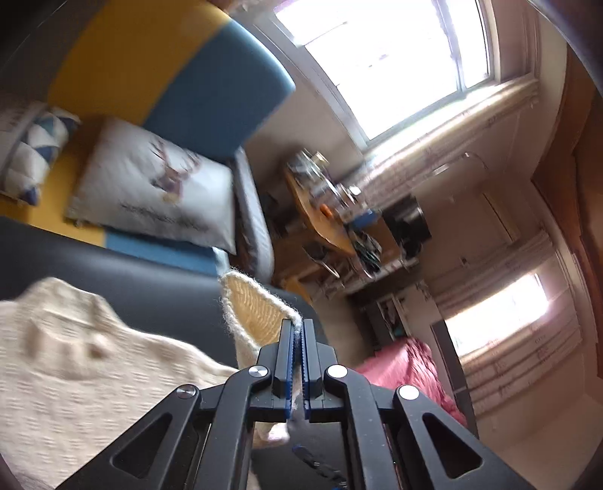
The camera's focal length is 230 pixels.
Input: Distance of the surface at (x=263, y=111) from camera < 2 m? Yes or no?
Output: yes
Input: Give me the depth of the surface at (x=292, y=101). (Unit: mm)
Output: Its depth is about 913 mm.
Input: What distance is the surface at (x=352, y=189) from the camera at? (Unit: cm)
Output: Maybe 133.1 cm.
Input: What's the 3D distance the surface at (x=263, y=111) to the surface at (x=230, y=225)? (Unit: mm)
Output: That's roughly 426 mm.
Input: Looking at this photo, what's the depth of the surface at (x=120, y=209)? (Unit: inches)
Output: Approximately 16.8 in.
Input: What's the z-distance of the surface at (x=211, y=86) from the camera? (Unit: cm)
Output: I'd say 52.3 cm.
